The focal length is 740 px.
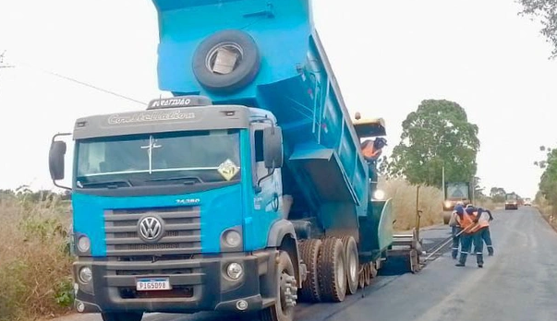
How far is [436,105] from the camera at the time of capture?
6464 cm

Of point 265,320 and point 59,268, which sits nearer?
point 265,320

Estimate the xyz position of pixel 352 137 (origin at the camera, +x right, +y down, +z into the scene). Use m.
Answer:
(1.23, -0.38, 12.44)

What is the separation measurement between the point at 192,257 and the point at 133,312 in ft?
4.58

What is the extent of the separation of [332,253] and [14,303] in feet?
15.3

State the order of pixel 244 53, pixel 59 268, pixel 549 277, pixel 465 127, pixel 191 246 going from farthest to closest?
pixel 465 127, pixel 549 277, pixel 59 268, pixel 244 53, pixel 191 246

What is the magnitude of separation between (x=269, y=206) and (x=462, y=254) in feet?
31.6

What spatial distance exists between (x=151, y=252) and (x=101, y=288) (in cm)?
72

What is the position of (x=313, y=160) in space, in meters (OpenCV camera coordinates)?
(0.51, 0.01, 10.72)

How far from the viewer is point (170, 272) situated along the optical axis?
7832mm

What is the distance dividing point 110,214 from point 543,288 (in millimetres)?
8625

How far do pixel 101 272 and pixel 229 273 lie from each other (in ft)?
4.63

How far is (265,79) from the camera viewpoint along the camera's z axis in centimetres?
968

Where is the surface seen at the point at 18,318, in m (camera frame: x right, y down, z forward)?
(-3.68, 2.24, 10.36)

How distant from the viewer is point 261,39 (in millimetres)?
9912

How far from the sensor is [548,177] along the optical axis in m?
69.0

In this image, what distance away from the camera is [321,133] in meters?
11.0

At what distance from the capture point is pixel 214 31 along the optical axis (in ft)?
33.3

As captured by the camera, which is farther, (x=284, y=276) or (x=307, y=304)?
(x=307, y=304)

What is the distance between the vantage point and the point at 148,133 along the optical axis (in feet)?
26.7

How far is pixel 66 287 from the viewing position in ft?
38.2

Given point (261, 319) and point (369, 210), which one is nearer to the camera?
point (261, 319)

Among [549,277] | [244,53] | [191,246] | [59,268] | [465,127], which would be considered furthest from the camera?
[465,127]
